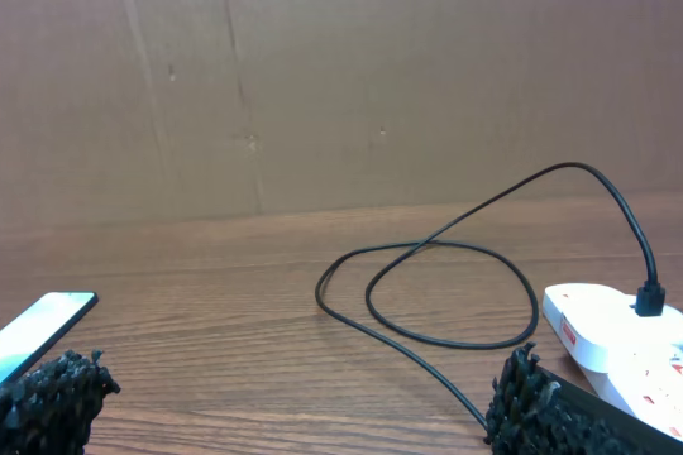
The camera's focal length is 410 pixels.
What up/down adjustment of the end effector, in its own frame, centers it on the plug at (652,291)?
Down: 0.078 metres

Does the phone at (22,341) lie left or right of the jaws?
Left

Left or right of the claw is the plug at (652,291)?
Right

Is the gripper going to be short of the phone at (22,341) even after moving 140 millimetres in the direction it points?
Yep

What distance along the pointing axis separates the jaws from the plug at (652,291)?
About 0.153 metres

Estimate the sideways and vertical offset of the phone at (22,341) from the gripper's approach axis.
Left: 0.288 metres; down: 0.210 metres

